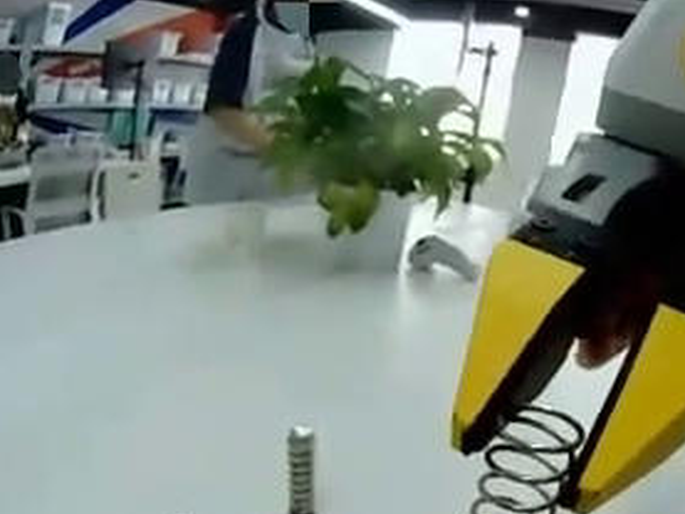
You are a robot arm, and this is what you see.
> Farther one, the spot at pixel (124, 3) or the spot at pixel (532, 263)?
The spot at pixel (124, 3).
> Looking at this photo, what's the depth of the spot at pixel (238, 245)? No need to be exact.
90 cm.
> Give the depth of the spot at pixel (379, 122) relative to the camera. No need to be exact.
76 cm.
> Estimate the camera's range to the spot at pixel (493, 13). No need to be exact.
511 cm.
> Work out how far the spot at pixel (124, 3) is from the spot at pixel (238, 245). No need to be exact.
499 cm.
> How far off is the spot at pixel (297, 327) from whoever took this picture? No need to be exact.
56 cm.
> For this image, determine the depth of the spot at pixel (231, 475). No need to be exact.
30 cm.
